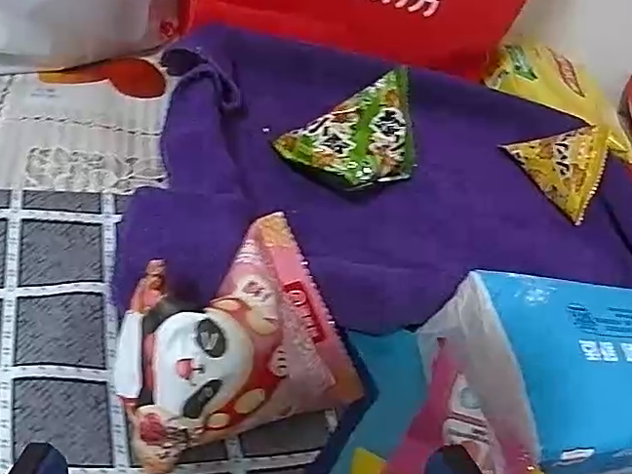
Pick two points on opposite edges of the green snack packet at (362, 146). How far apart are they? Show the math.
True span ≈ 4.7 cm
Edge pixels: (338, 105), (384, 183)
Span in the image = √((384 − 338)² + (183 − 105)²) = 91 px
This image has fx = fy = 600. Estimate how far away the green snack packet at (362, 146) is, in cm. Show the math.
Distance = focal length × true span ÷ span in the image = 600 × 4.7 ÷ 91 = 31.0 cm
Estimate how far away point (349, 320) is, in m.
0.251
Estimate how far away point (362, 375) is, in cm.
25.3
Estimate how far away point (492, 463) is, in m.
0.158
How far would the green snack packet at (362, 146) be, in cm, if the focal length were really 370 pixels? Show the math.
Distance = focal length × true span ÷ span in the image = 370 × 4.7 ÷ 91 = 19.1 cm
